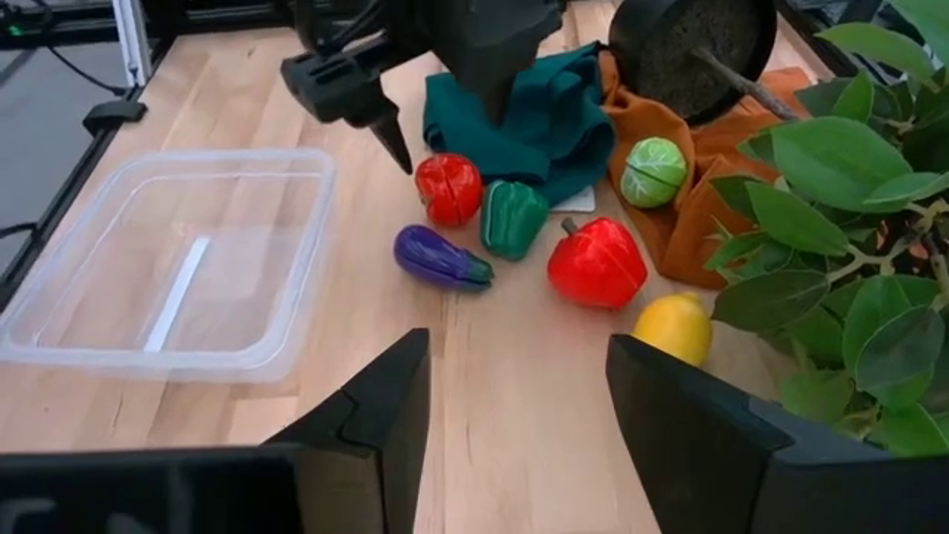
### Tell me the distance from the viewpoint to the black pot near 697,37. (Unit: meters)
0.397 meters.

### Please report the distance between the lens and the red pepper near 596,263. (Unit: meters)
0.304 meters.

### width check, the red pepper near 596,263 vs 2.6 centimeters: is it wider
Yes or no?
Yes.

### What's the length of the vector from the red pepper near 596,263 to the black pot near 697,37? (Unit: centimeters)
23.7 centimeters.

